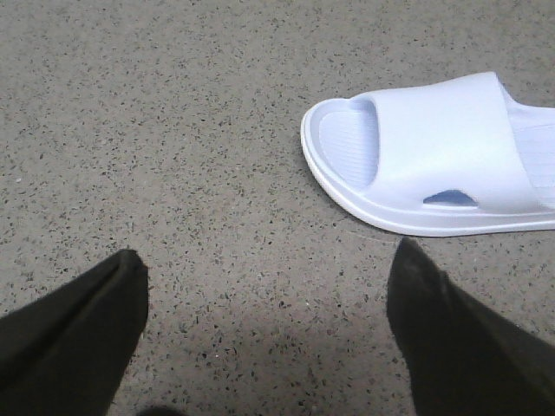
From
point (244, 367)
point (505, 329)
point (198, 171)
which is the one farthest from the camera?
point (198, 171)

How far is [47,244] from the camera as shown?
0.268m

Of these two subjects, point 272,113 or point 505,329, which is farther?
point 272,113

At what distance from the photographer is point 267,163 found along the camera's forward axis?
302 millimetres

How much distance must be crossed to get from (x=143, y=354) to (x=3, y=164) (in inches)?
6.90

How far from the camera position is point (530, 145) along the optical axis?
27.4 centimetres

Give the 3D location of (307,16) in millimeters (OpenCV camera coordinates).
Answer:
(27, -158, 392)

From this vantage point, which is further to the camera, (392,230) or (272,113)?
(272,113)

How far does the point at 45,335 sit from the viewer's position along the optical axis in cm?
6.9

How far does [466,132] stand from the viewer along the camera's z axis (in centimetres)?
24.9

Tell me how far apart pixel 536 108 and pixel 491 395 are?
27.7 centimetres

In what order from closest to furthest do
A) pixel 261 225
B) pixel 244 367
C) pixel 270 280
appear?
pixel 244 367
pixel 270 280
pixel 261 225

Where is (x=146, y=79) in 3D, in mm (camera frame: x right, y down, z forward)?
(-107, -89, 347)

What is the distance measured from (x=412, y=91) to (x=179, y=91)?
0.582 ft

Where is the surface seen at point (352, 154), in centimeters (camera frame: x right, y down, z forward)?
(5.0, -2.3, 28.4)

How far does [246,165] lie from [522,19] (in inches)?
11.60

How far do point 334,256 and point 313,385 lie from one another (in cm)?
7.4

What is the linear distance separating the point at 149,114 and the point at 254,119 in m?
0.080

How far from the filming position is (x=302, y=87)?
343mm

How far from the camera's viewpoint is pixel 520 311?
24.6cm

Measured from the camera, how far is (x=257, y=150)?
12.13 inches

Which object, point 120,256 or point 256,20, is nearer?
point 120,256

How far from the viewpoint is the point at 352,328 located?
240 mm
